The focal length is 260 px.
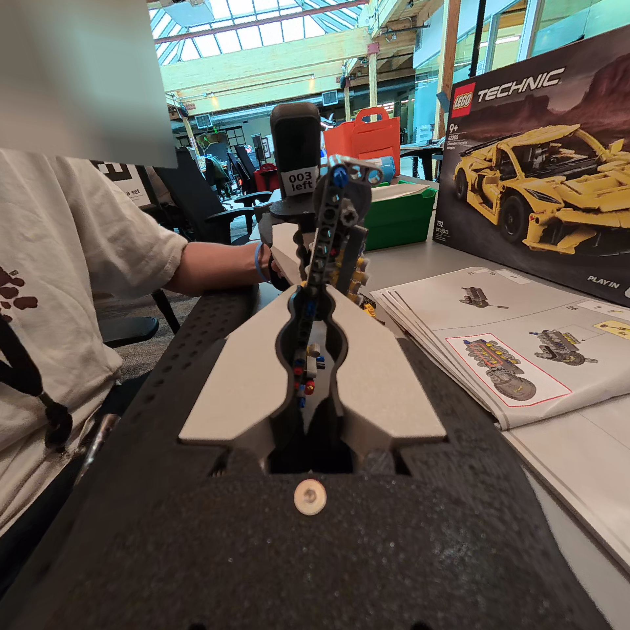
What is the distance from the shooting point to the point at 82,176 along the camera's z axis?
329 mm

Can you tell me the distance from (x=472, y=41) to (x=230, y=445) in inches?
291.67

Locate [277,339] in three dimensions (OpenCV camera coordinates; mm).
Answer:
(-13, 9, 94)

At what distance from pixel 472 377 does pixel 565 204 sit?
0.28m

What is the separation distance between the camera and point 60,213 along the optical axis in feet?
0.97

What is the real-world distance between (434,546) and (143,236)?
46.7 centimetres

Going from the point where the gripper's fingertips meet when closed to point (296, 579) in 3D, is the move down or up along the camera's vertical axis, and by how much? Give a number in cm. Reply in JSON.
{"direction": "down", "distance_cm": 5.5}

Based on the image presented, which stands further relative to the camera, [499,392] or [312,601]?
[499,392]

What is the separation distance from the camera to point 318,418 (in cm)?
24.3

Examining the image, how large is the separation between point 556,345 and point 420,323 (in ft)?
0.42

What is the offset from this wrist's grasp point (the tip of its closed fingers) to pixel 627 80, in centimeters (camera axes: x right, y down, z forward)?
(30.8, -21.5, 10.7)

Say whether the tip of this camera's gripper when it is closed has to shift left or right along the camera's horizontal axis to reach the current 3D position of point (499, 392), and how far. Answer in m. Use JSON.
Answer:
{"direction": "right", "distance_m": 0.159}

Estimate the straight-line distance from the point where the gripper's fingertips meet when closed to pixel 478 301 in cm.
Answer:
30.1

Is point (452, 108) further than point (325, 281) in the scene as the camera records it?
Yes

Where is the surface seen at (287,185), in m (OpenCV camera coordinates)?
(-0.029, -0.139, 0.283)

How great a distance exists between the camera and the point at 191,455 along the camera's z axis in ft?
0.20

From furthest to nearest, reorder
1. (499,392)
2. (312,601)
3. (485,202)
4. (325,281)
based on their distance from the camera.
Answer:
(485,202), (499,392), (325,281), (312,601)

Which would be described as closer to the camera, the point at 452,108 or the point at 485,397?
the point at 485,397

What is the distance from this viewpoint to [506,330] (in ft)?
0.97

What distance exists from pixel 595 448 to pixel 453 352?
11.8cm

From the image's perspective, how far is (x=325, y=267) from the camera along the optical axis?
12.6 centimetres

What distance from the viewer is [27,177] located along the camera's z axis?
10.49 inches

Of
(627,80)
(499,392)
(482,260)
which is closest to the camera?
(499,392)

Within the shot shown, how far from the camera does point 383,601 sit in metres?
0.04

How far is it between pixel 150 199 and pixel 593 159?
0.91 meters

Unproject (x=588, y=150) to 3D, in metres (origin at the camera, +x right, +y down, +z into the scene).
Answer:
(0.310, -0.187, 0.300)

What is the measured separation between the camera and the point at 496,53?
478.1 cm
